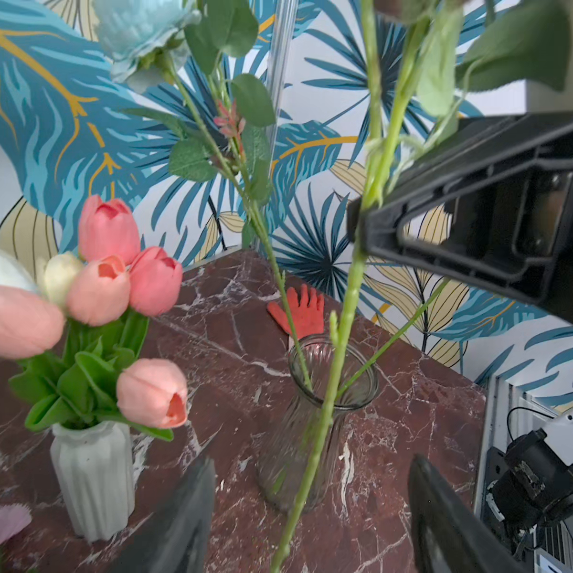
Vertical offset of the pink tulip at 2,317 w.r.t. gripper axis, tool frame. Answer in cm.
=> up: 0.3
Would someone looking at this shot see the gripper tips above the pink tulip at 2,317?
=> no
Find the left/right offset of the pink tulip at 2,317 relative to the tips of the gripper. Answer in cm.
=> left: 15.3
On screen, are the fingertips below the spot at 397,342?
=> yes
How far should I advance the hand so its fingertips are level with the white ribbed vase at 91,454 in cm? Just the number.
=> 12.2
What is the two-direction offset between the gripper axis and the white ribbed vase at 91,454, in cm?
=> left: 18.7, then down: 15.9
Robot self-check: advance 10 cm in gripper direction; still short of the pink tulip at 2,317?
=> no
